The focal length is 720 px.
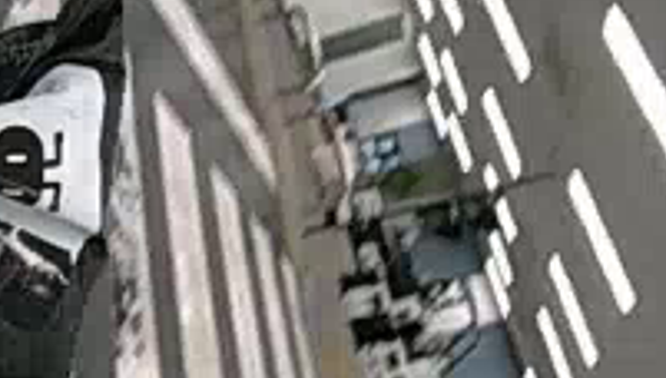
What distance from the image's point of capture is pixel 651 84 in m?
4.384

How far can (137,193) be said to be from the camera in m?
3.212

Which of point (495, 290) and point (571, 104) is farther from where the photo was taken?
point (495, 290)

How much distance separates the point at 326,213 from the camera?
814.9 cm

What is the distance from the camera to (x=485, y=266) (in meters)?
8.527

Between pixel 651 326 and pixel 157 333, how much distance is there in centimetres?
376.5

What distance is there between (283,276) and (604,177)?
2615 millimetres

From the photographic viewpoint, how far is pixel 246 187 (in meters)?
5.810

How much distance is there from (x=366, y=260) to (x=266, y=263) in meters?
2.795

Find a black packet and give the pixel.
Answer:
[38,164]

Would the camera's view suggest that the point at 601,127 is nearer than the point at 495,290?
Yes

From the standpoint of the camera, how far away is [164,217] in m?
3.530

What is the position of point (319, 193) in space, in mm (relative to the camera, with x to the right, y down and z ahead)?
(-179, 50, 8214)

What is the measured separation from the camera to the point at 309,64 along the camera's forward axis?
849.2cm

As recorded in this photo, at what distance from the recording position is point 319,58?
8661 millimetres

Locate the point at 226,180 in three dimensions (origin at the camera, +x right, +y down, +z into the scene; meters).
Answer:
(-0.773, -0.060, 5.148)

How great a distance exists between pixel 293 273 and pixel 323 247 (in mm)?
915
